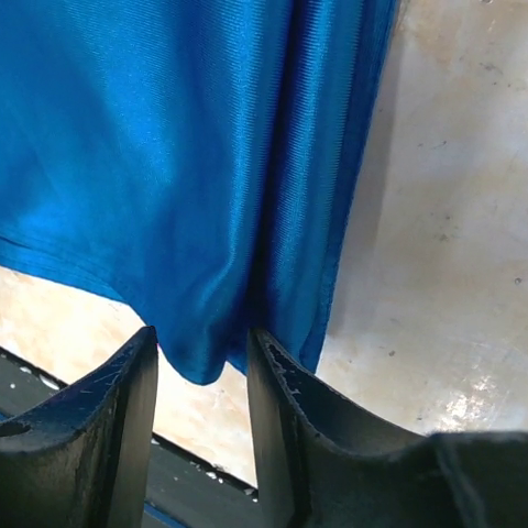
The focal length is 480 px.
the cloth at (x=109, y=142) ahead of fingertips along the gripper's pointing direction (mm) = 53
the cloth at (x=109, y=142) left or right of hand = left
